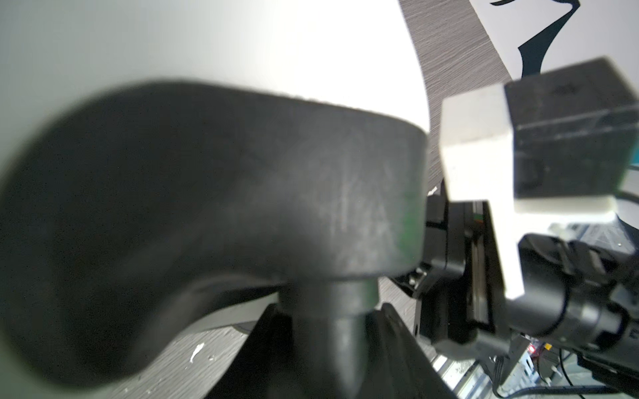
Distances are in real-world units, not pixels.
Q: distance between point 161,383 and point 267,379? A rough figure will do. Answer in a sentence.
The segment joining point 161,383 and point 267,379 has a length of 22cm.
Depth reading at point 200,348? A rough figure will do. Tell me briefly.
Looking through the camera, point 200,348 is about 20cm away.
point 544,21 further from lens than point 569,375
Yes.
